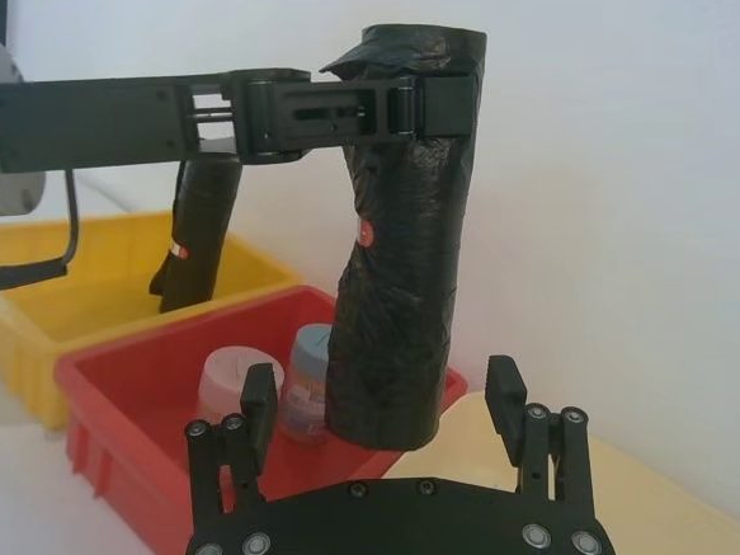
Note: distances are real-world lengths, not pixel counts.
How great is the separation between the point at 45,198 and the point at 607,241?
62.1 centimetres

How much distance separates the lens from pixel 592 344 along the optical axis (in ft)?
1.26

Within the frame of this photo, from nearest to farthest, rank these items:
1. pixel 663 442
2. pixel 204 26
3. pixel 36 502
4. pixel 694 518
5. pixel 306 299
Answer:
pixel 36 502 < pixel 694 518 < pixel 663 442 < pixel 306 299 < pixel 204 26

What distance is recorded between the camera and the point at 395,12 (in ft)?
1.39

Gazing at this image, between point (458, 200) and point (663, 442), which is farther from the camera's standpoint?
point (663, 442)

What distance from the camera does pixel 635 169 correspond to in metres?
0.34

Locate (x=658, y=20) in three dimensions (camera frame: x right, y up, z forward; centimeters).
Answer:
(18.2, 16.2, 31.6)

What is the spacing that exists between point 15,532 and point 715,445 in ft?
1.44

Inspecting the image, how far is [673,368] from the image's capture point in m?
0.35

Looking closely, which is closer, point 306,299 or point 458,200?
point 458,200

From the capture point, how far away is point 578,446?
141 millimetres

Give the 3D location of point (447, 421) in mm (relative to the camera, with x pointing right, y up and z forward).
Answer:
(54, -100, 348)

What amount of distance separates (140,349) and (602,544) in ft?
0.96

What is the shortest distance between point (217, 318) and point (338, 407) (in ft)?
0.65

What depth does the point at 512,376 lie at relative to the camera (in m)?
0.16

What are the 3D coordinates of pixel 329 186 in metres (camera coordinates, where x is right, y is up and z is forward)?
(-0.040, 0.089, 0.487)

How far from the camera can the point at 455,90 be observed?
15.6 cm

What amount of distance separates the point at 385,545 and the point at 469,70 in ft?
0.45

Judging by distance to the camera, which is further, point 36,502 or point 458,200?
point 36,502

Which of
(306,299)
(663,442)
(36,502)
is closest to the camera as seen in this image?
(36,502)

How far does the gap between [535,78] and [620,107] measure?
0.211 feet

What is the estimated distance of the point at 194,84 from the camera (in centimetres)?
14.0

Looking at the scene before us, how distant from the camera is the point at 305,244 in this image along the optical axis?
514mm
